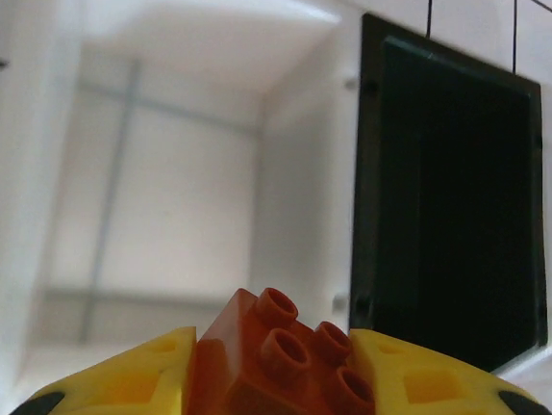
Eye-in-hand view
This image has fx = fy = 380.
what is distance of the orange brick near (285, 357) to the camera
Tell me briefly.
Its depth is about 6.3 centimeters.
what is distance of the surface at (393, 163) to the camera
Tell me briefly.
Its depth is about 25.8 centimeters.
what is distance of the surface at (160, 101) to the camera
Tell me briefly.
Its depth is about 19.8 centimeters.
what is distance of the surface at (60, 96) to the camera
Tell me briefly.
Its depth is about 17.9 centimeters.
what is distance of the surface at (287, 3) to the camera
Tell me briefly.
Its depth is about 15.4 centimeters.
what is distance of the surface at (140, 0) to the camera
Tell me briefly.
Its depth is about 15.5 centimeters.
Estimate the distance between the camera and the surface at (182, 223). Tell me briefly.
Depth: 19.7 centimeters.
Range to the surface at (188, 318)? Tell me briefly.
Looks like 19.4 centimeters.
